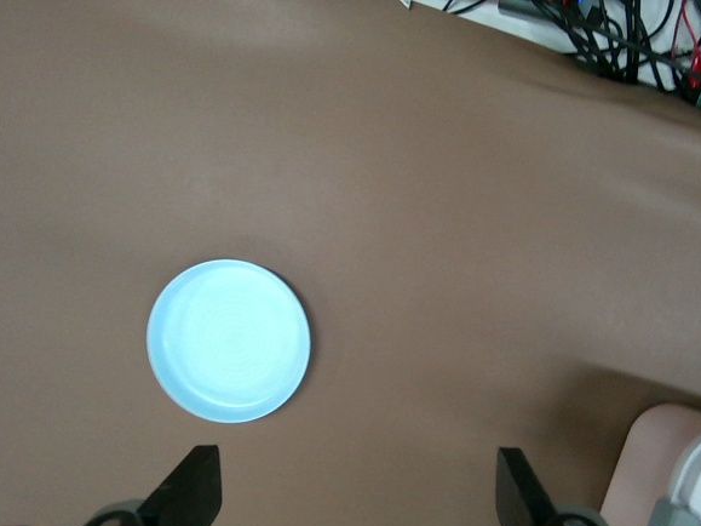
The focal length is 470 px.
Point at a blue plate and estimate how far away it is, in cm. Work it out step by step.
Pixel: (229, 338)
Opposite edges: (228, 259), (228, 422)
Size in the image = 422 − 259 = 163 px
Real size ≈ 18.6 cm
Distance from the camera = focal length × real size ÷ size in the image = 470 × 18.6 ÷ 163 = 53.6 cm
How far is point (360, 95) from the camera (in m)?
0.52
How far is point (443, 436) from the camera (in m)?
0.54
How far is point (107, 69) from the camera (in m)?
0.53
